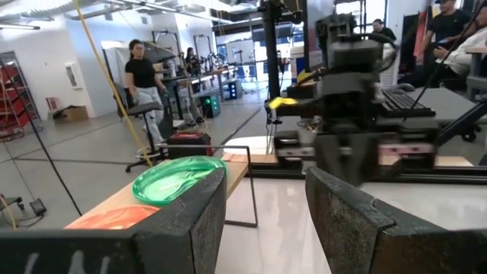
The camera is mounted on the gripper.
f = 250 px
Which horizontal and vertical shift centers the end effector on the red-orange plate at <119, 218>?
=> Left by 0.179 m / down by 0.155 m.
how far from the green plate at <176, 179> are the gripper tips right now
=> Roughly 0.337 m.
